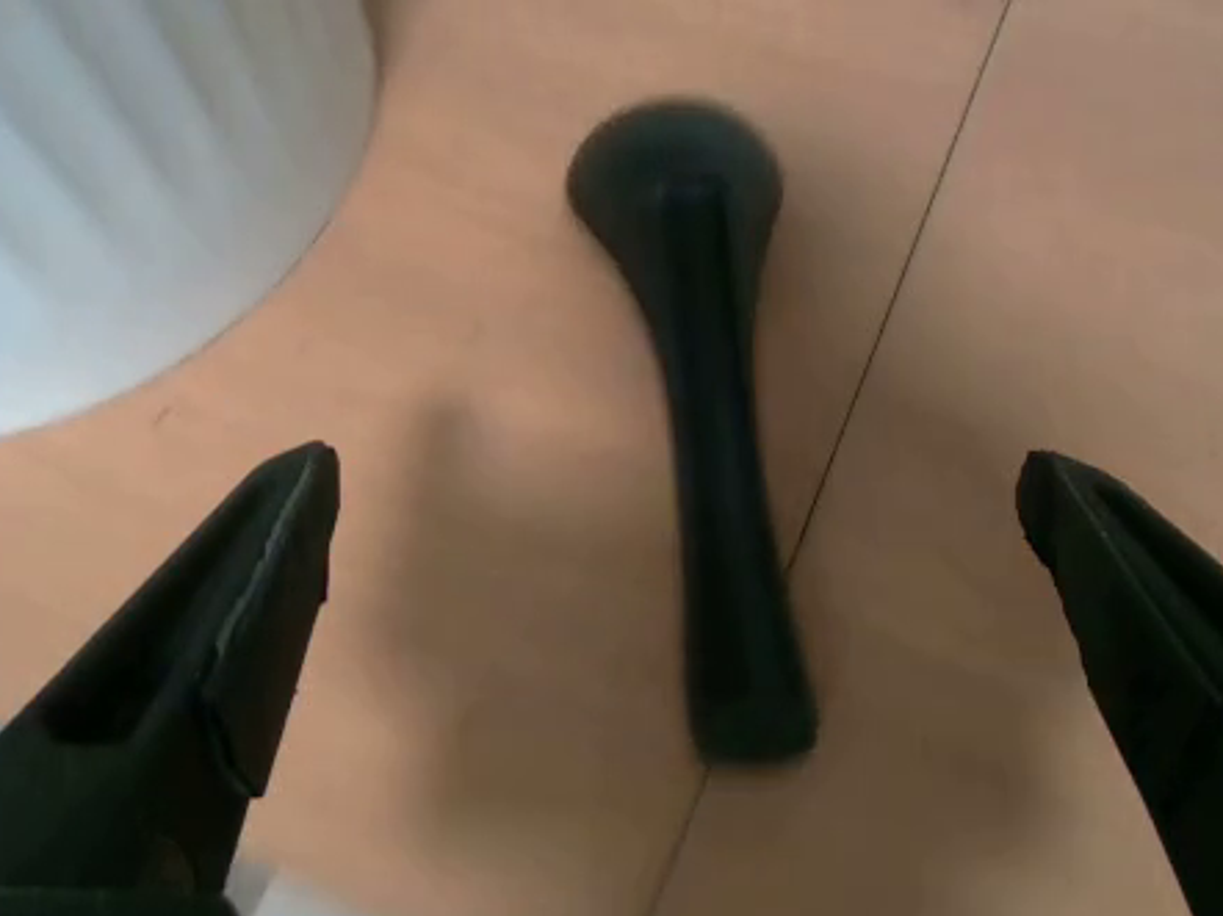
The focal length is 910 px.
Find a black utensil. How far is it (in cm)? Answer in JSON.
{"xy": [704, 474], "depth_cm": 17.8}
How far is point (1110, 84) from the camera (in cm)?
24.5
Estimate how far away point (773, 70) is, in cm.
24.4
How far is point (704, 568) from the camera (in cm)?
17.3
